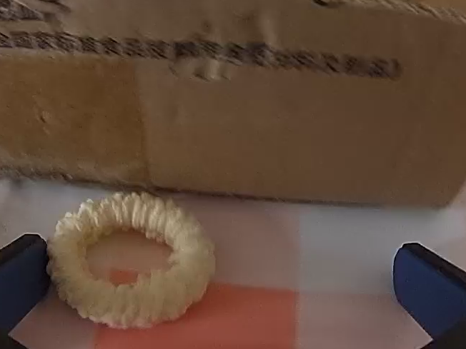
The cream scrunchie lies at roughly 13 cm from the camera.
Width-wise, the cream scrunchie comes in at 4 cm.
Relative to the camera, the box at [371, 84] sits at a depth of 12 cm.
